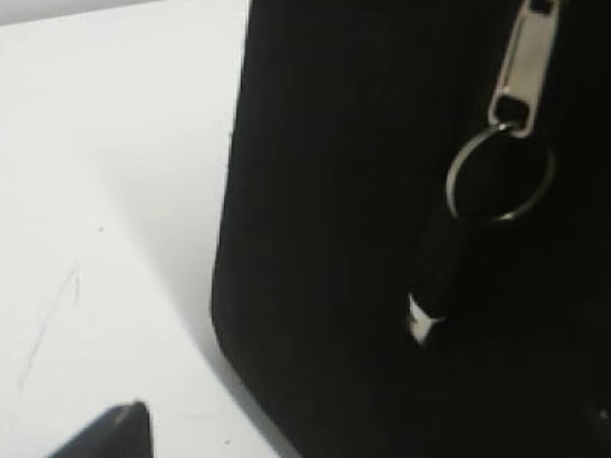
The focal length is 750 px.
Camera distance of the spot at pixel (67, 333)?
A: 24.2 centimetres B: 17.0 centimetres
Answer: A
distance from camera to the spot at pixel (328, 124)?
A: 17.1 centimetres B: 37.2 centimetres
Answer: A
Measure the straight-line distance from the spot at pixel (0, 119) to the spot at pixel (451, 99).
A: 95.5 centimetres B: 49.1 centimetres C: 25.2 centimetres D: 185.8 centimetres
Answer: C
How much distance separates the camera from the spot at pixel (41, 184)?
A: 21.6 centimetres B: 30.6 centimetres
Answer: B
